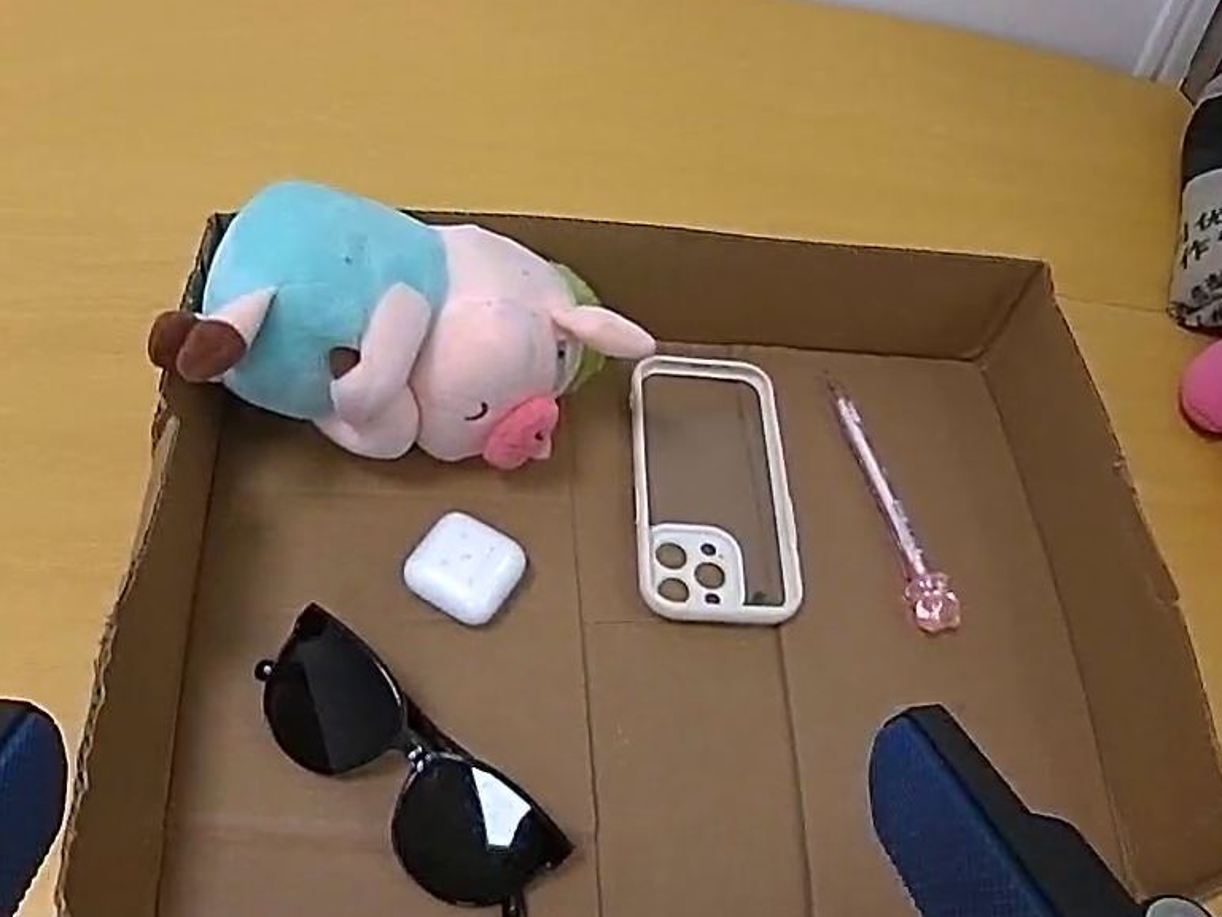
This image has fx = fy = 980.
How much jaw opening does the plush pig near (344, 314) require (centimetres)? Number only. 10.6
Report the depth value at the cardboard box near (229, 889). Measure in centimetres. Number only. 33.1
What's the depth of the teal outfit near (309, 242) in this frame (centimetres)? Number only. 37.9
